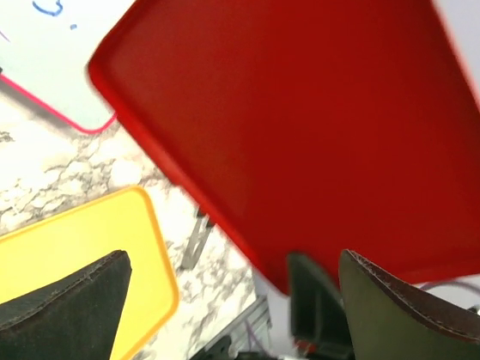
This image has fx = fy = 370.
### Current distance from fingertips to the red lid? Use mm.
About 113 millimeters

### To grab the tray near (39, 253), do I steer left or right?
Left

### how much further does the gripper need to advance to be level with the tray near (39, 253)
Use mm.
About 152 millimeters

